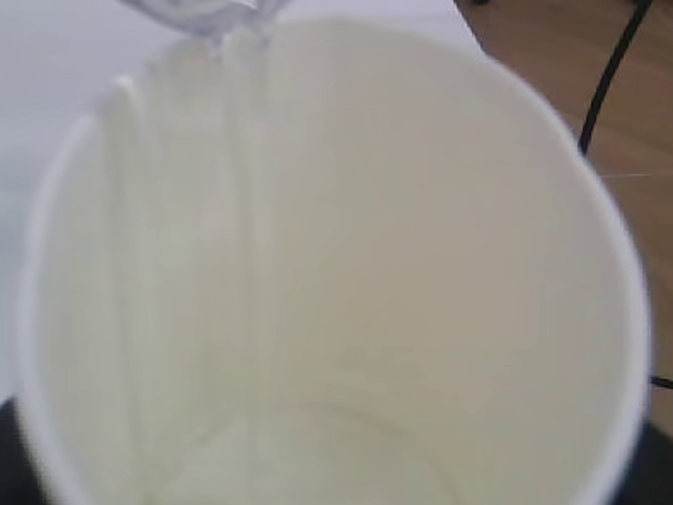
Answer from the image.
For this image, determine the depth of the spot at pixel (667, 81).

1.58 m

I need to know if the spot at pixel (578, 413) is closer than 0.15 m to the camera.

yes

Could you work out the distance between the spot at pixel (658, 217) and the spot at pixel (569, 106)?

0.27 m

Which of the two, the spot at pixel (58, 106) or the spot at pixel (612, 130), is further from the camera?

the spot at pixel (612, 130)

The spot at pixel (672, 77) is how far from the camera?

1.59 m

